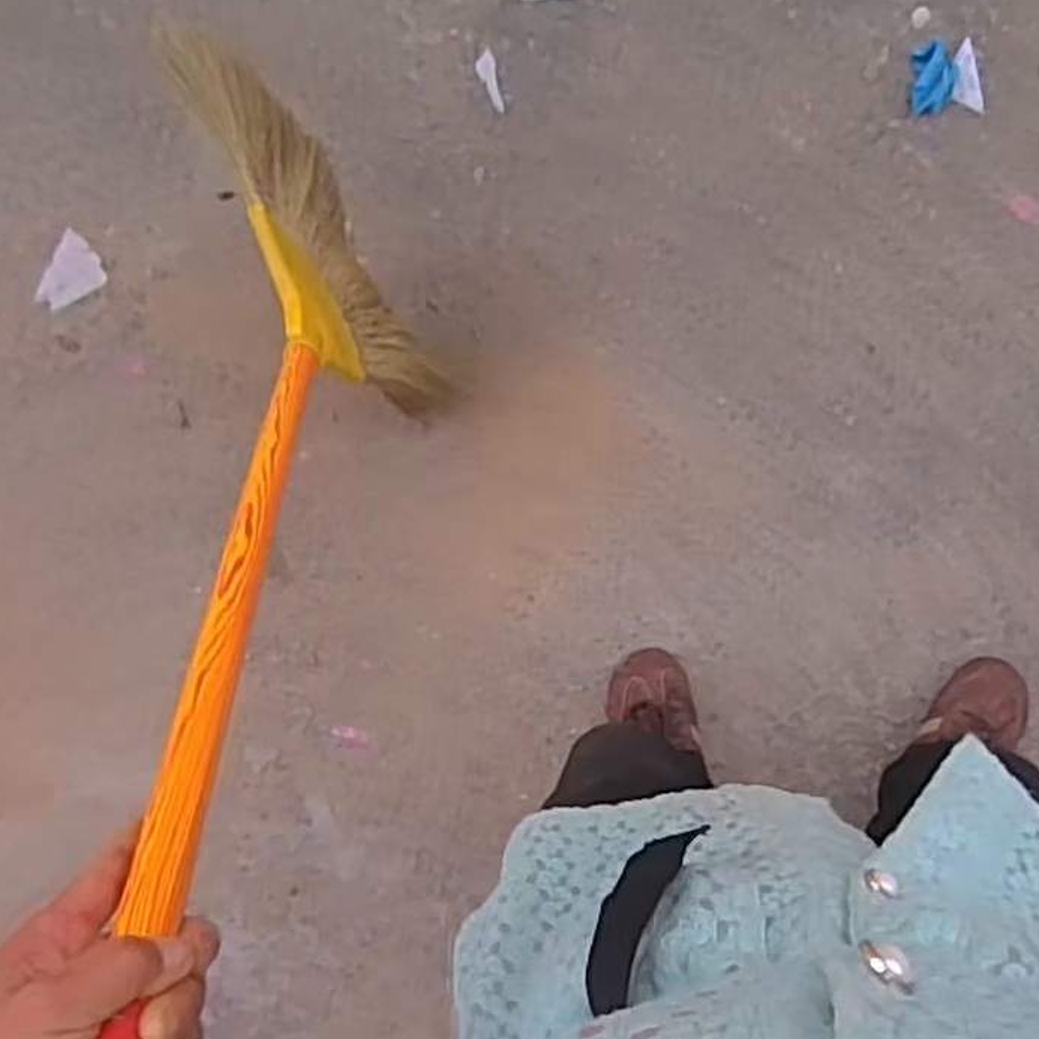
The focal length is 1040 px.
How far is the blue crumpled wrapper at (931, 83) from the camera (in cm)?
115.2
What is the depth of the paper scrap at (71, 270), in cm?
122.5
